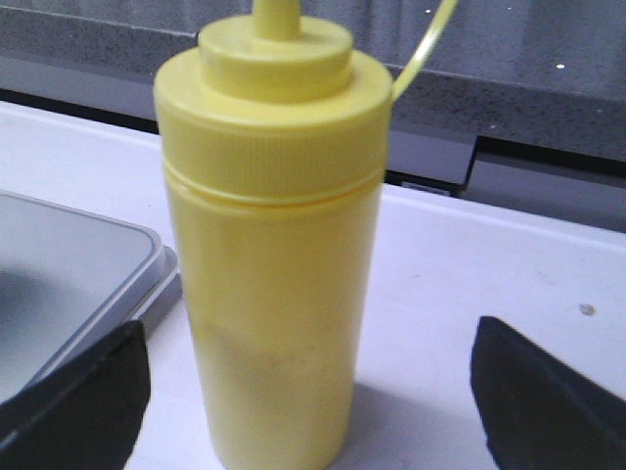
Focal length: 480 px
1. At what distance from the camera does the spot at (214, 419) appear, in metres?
Its depth is about 0.182 metres.
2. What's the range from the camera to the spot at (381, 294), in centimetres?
It's 29.2 centimetres away.
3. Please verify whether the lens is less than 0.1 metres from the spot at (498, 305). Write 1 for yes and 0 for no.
0
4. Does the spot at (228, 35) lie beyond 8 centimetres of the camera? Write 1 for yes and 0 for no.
1
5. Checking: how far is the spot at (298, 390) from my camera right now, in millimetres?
About 158 millimetres from the camera.
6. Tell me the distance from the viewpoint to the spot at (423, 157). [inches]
Depth: 15.0 inches.
